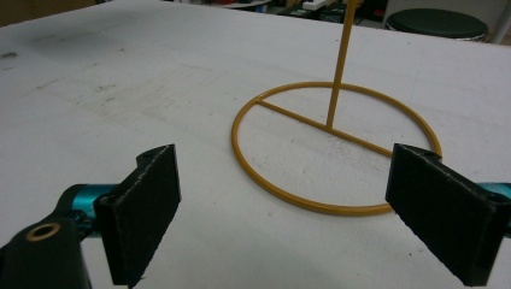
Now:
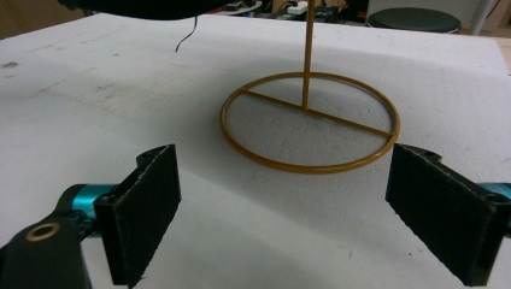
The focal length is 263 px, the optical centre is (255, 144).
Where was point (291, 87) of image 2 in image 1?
[312, 100]
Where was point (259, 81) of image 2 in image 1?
[277, 90]
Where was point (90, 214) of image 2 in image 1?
on the gripper
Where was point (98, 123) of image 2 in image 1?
[95, 131]
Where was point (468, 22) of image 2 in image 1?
[493, 26]
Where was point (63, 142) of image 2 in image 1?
[54, 153]
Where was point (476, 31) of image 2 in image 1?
[500, 37]
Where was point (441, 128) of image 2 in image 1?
[491, 163]
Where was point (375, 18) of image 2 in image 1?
[395, 19]
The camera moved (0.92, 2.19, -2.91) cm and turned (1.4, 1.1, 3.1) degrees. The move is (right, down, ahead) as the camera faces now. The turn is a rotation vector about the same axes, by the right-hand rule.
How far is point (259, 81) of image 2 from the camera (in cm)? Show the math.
Same point in image 1: (277, 90)
Lens distortion: small
With the camera's turn undone = (277, 90) rotated by (-1.4, -1.1, -3.1) degrees = (269, 96)
Disparity in y = 96 - 81 = 15 px
Pixels from centre = 96 - 144 = -48 px
Depth = (focal length × move down - pixels from centre × move ahead) / disparity = (263 × 2.19 - (-48) × (-2.91)) / 15 = (575.97 - 139.68) / 15 = 436.29 / 15 = 29.1 cm
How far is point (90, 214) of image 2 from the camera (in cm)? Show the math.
Same point in image 1: it moves with the camera, so can't triangulate
Depth ≈ 6.8 cm
